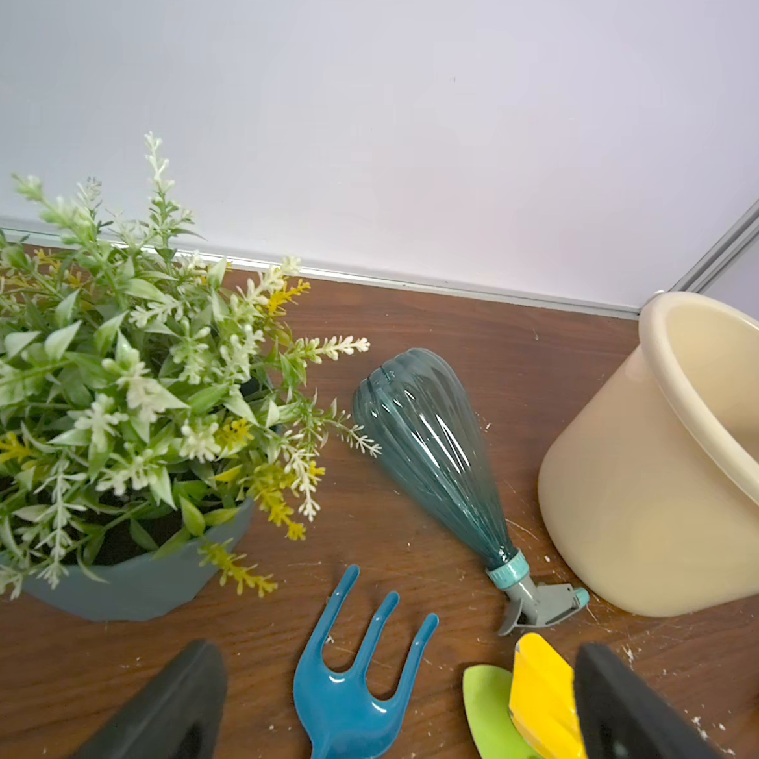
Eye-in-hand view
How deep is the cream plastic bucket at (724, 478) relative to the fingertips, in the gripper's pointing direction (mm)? Roughly 128 mm.
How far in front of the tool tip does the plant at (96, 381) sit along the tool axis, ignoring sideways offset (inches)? Around 2.2 in to go.
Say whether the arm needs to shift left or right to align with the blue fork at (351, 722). Easy: left.
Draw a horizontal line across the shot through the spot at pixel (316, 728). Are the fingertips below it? No.
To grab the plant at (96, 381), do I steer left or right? Pretty sure it's left.
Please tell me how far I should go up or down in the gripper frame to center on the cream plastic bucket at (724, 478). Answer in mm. It's 53 mm down.
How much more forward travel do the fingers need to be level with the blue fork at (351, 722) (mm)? 86 mm from the fingertips.
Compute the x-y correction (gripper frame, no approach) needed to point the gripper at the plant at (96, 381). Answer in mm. Move the gripper 89 mm left and 33 mm up.
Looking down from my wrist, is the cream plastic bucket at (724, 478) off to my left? no
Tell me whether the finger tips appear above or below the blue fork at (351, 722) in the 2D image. In the 2D image, the finger tips are above the blue fork at (351, 722).
